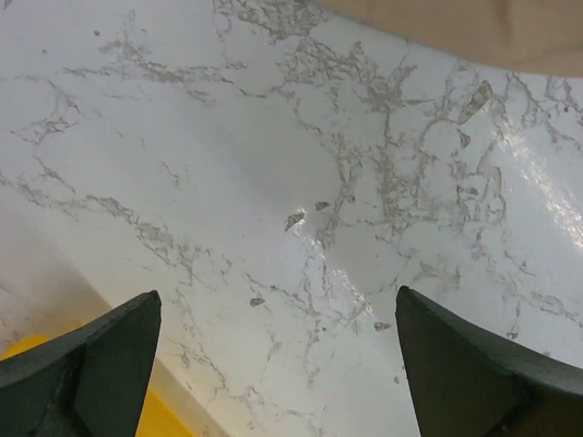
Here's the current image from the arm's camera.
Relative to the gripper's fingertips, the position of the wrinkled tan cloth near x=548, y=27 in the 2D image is higher.
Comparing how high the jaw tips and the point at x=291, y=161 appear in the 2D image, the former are lower.
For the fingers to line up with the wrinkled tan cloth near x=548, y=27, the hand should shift 14.7 centimetres to the right.
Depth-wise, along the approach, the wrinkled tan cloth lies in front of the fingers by 15.6 centimetres.
